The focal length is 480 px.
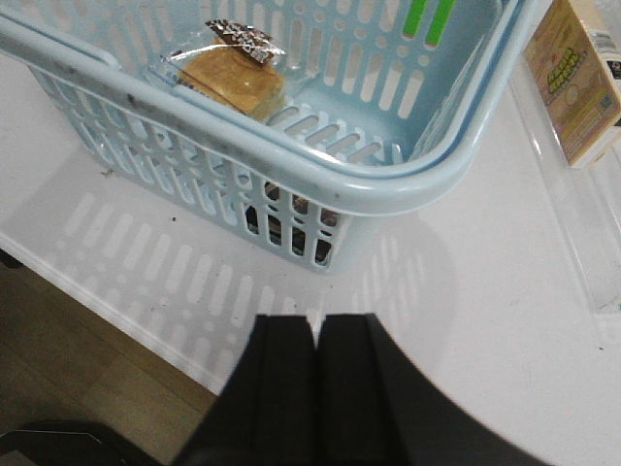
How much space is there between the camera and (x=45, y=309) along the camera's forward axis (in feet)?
3.69

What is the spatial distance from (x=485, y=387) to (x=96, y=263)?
0.31 meters

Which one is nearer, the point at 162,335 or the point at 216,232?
the point at 162,335

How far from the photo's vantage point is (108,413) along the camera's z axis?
102.8cm

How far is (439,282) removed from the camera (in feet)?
1.29

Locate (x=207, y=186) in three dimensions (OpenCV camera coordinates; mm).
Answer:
(-76, -26, 361)

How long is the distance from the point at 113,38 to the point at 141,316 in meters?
0.23

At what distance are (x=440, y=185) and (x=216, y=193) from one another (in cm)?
17.0

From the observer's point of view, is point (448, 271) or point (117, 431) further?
point (117, 431)

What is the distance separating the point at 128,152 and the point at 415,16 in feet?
0.79

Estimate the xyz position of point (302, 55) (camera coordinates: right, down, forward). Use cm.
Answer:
(-0.5, -15.2, 43.9)

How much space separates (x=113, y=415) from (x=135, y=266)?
79.9 cm

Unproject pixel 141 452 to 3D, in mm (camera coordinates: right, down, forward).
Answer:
(-344, 478, 998)

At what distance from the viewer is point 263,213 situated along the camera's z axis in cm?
32.3

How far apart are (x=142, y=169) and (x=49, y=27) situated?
0.485ft

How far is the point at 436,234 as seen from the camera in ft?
1.36

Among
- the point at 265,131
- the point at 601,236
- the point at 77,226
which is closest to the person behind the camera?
the point at 265,131

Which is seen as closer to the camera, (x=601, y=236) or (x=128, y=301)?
(x=128, y=301)

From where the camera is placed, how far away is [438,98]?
0.39 meters

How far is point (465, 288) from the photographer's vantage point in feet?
1.29

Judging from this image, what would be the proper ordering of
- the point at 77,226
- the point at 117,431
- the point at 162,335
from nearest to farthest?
the point at 162,335, the point at 77,226, the point at 117,431

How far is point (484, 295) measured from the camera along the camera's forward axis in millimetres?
391

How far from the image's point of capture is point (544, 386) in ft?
1.18
